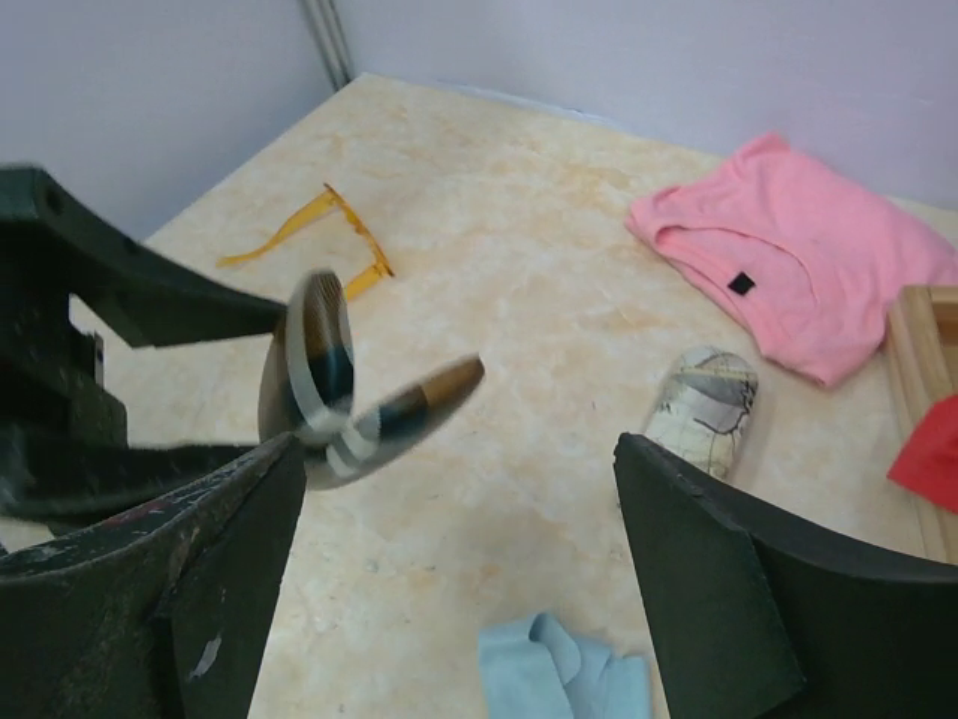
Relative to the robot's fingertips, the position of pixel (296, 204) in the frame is higher.
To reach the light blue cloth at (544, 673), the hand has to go right.
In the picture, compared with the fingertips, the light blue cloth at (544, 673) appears lower.
